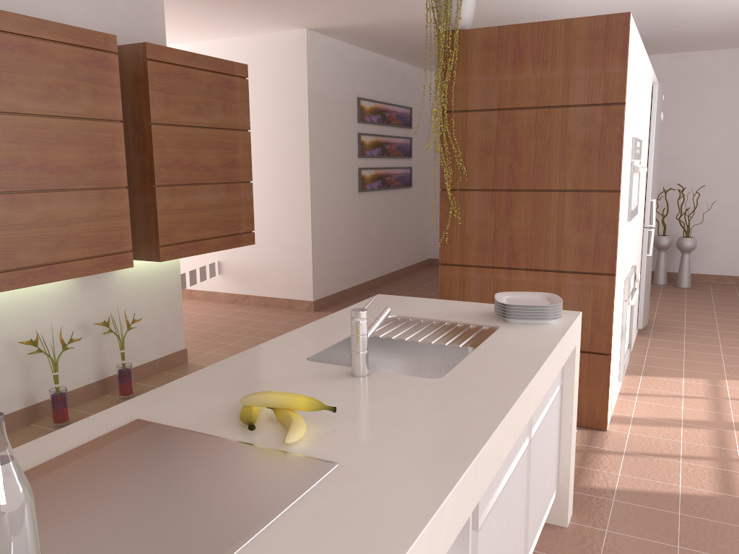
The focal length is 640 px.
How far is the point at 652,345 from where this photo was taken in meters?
4.72

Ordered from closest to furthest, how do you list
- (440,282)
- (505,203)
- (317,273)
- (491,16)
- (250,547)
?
(250,547)
(505,203)
(440,282)
(491,16)
(317,273)

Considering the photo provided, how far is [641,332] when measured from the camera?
16.7ft

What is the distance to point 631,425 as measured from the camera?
3.29 m

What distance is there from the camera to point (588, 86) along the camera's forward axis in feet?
9.84

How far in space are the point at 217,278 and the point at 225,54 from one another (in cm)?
214

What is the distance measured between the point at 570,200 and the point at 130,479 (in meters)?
2.55

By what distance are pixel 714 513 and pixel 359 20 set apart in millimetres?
4316

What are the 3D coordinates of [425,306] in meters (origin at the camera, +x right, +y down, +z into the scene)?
(0.21, 0.11, 2.45)

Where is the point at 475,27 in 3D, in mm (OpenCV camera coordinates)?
(911, -2154, 5512)

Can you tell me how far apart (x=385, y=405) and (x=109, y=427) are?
23.1 inches

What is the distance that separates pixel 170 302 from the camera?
4.26m

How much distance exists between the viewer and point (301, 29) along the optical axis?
5.53 meters

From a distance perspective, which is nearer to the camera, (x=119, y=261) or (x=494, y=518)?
(x=494, y=518)

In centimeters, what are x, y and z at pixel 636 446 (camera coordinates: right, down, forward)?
(127, 81, 305)

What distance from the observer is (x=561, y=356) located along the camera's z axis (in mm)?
1973

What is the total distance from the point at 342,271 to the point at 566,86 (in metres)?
3.66

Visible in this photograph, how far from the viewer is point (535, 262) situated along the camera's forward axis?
3242mm

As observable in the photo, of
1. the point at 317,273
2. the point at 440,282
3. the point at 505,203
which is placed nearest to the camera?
the point at 505,203

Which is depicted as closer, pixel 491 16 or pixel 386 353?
pixel 386 353

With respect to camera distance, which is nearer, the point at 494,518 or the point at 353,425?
the point at 353,425

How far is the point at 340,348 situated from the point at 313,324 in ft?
0.79

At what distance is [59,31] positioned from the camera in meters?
2.98
